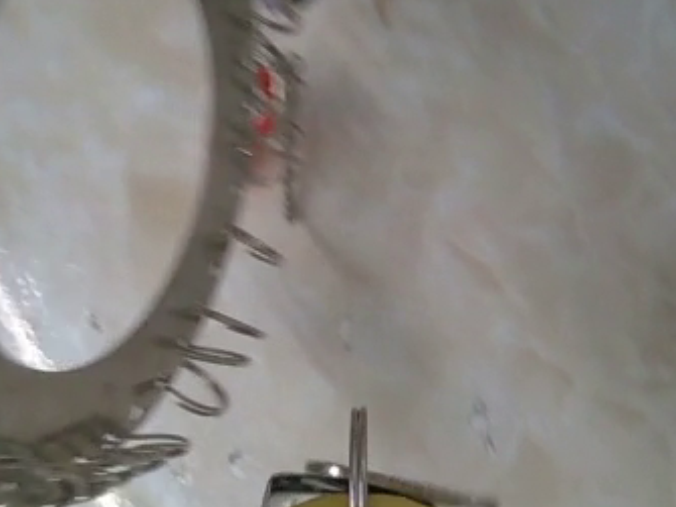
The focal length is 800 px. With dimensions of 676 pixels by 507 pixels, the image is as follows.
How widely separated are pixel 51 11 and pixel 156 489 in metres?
0.18

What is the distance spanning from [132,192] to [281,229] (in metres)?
0.06

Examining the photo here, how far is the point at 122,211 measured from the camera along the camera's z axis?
0.911 ft

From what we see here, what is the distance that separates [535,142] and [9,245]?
186 millimetres

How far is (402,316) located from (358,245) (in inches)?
1.09

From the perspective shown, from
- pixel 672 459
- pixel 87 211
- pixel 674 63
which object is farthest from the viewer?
pixel 87 211

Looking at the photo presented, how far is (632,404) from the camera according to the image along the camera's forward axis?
24.0 centimetres

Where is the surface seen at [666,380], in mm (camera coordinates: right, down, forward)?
(101, 39, 240)

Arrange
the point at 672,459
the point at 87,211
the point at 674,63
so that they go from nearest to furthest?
the point at 672,459 < the point at 674,63 < the point at 87,211

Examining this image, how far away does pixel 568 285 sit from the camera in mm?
250

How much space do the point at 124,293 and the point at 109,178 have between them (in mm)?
42

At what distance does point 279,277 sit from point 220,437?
5.5 centimetres

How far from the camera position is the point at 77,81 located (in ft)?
0.95

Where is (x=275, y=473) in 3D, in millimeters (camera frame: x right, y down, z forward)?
(-20, 70, 253)

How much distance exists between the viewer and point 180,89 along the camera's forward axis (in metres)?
0.28

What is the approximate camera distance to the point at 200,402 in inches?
10.29

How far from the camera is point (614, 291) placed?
0.811ft

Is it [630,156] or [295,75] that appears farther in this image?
[295,75]

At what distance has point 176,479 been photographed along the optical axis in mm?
258

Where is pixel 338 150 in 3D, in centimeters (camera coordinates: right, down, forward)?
(0.0, -3.5, 27.0)

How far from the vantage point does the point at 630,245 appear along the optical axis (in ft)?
0.82

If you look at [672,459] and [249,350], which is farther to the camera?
[249,350]

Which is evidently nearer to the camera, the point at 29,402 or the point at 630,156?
the point at 29,402
